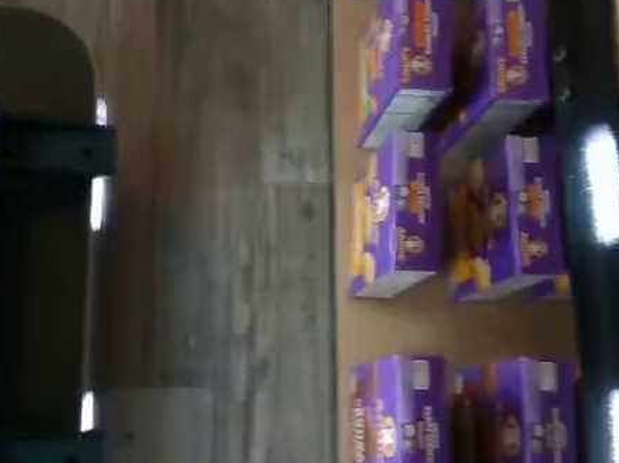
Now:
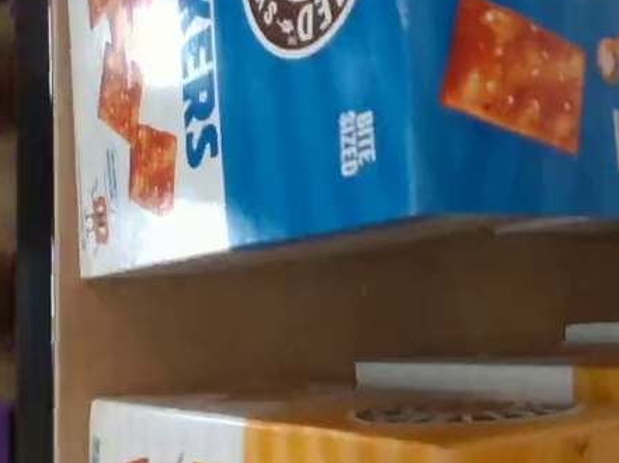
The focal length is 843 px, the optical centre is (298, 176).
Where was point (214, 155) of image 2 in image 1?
out of view
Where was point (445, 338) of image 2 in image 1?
out of view
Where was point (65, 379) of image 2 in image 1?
out of view
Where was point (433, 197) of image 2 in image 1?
out of view
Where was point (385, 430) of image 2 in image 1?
out of view
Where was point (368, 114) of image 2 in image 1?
out of view
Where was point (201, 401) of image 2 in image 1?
out of view
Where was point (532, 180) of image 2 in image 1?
out of view
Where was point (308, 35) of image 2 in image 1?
out of view
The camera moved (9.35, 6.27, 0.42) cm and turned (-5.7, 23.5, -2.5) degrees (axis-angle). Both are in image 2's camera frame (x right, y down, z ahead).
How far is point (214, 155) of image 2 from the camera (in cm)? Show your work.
Match in image 1: out of view, so can't triangulate
Estimated depth ≈ 23.3 cm
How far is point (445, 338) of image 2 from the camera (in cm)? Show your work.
Match in image 1: out of view, so can't triangulate
Estimated depth ≈ 42.9 cm
